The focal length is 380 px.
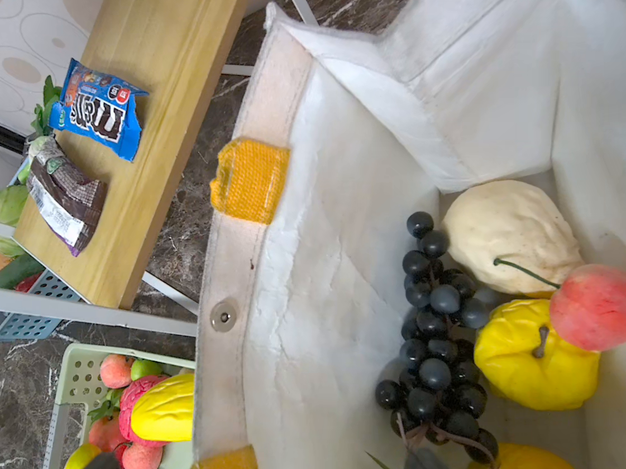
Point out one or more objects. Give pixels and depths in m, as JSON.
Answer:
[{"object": "peach", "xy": [602, 304], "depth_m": 0.199}, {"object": "yellow fruit", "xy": [535, 371], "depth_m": 0.234}]

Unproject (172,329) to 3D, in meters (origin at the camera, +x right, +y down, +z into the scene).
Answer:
(-0.120, 0.076, 0.303)

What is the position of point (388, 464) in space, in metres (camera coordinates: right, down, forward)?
(0.049, 0.145, 0.253)

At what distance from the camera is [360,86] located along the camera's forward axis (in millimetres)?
207

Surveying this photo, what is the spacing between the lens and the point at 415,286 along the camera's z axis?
272 mm

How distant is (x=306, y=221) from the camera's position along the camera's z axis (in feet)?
0.744

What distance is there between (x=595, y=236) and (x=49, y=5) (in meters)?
0.665

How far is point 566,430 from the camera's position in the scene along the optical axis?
10.08 inches

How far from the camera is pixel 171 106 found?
28.1 cm

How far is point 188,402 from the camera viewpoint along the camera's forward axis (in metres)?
0.304

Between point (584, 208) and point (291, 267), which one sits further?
point (584, 208)

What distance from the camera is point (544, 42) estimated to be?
0.202 meters

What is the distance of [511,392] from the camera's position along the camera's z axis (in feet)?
0.782

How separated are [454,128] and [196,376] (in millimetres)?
184

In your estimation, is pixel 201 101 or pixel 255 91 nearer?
pixel 255 91

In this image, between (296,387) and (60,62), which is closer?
(296,387)

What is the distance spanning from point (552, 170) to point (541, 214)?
0.064 meters

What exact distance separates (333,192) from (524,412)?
0.191 m
